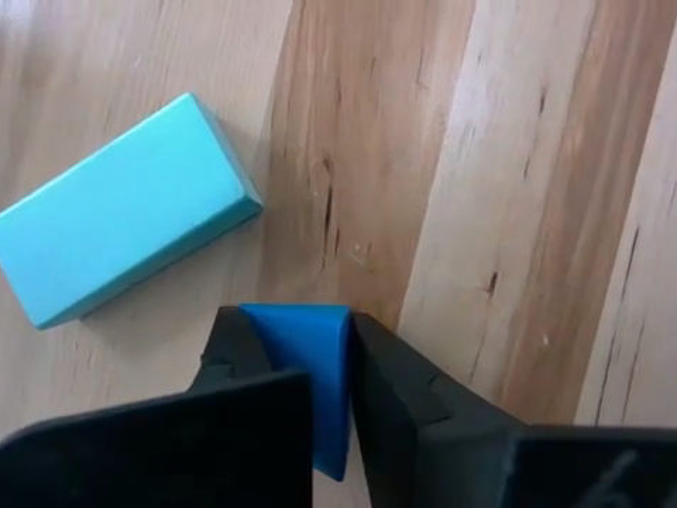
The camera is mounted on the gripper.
Operator: Checking: how far is point (454, 301) from my camera right now, in centimeters? Leave out the unit.
Robot: 11.0
Operator: Check if point (456, 404) is closer to camera than point (360, 336). Answer yes or no.
Robot: yes
Operator: Where along the depth axis is point (37, 120), counting from the camera, in centimeters? Leave out the unit.
Robot: 11.8
